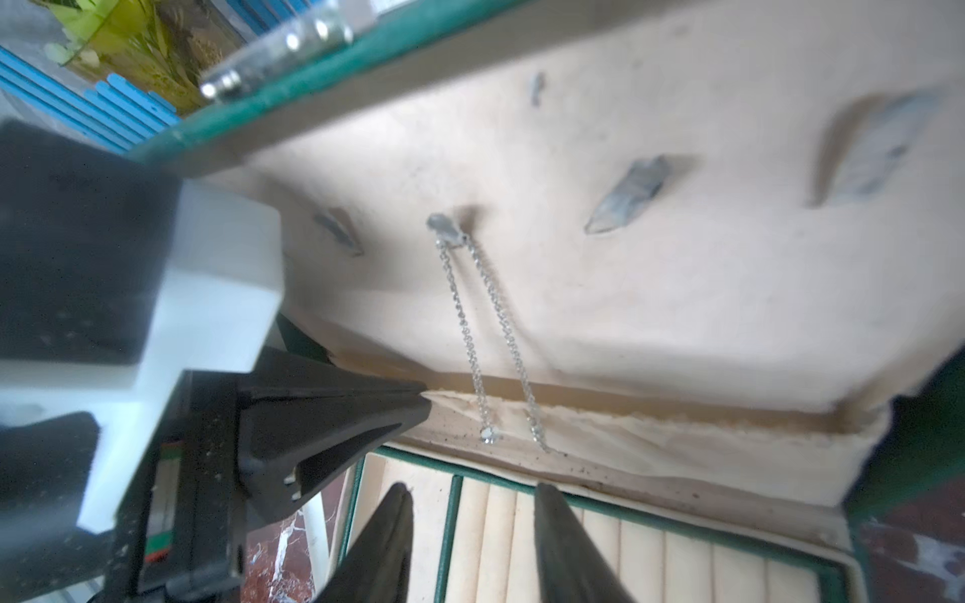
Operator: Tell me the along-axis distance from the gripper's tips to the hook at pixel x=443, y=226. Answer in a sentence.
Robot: Only counting the approach direction, the hook at pixel x=443, y=226 is forward of the fingertip plane by 1.1 inches.
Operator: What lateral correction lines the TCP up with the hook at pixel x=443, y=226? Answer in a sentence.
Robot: For the fingers to line up with the hook at pixel x=443, y=226, the hand should shift 0.3 inches left.
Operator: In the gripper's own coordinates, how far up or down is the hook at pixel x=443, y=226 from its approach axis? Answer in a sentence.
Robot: The up/down move of the end effector in its own frame that lines it up with the hook at pixel x=443, y=226 is 2.5 inches up.
